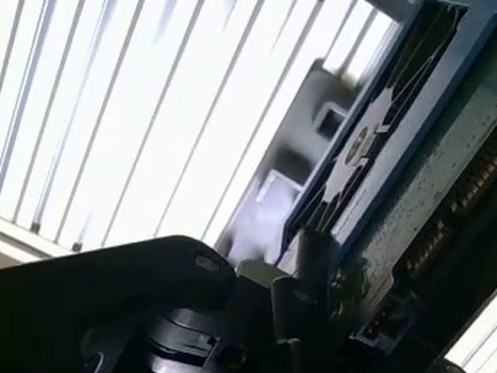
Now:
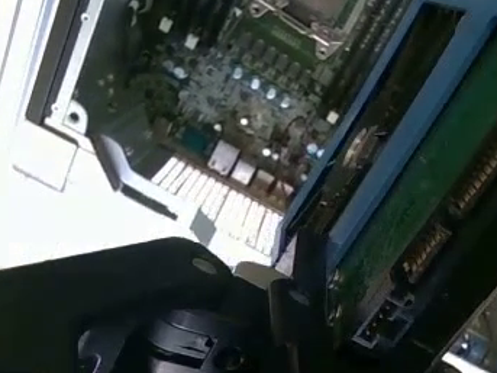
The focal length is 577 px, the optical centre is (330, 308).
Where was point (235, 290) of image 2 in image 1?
on the gripper
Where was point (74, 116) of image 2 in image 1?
out of view
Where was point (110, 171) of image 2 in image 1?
out of view
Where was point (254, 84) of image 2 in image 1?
out of view
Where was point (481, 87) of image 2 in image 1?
moved
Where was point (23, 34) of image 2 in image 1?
out of view
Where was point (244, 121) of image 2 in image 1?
out of view
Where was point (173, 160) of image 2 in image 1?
out of view
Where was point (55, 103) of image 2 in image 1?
out of view
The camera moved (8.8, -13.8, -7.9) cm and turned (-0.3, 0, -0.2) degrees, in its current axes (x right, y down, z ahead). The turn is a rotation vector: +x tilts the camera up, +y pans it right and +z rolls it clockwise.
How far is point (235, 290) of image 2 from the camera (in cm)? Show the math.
In image 1: it moves with the camera, so can't triangulate
Depth: about 11.5 cm
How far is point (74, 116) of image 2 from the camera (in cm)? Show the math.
In image 1: out of view, so can't triangulate
Depth: about 32.0 cm
